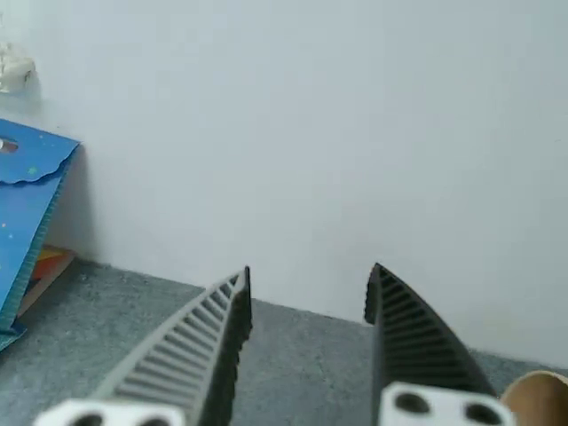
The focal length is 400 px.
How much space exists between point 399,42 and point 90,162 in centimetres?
36.9

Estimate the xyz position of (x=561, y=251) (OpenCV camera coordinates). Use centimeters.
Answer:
(31.7, 4.3, 45.5)

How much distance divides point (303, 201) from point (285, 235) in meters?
0.055

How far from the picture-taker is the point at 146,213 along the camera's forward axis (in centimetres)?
51.1

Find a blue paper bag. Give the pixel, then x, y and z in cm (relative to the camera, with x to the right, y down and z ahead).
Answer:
[27,222], at (-27.4, 0.9, 43.1)

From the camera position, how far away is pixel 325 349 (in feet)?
1.686

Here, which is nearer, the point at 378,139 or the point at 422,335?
the point at 422,335

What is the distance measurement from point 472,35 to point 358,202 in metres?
0.196

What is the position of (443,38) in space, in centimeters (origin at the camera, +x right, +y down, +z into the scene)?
(14.4, -15.6, 35.9)

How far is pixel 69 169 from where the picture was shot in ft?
1.613

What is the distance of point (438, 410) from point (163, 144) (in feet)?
1.414

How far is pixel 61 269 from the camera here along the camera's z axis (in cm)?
54.3

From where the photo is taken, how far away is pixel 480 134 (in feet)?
1.308

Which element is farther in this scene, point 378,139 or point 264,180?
point 264,180

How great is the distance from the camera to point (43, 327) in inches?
18.62

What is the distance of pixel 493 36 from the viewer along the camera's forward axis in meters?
0.353

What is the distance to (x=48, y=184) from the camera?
44.2 cm

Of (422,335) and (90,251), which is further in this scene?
(90,251)
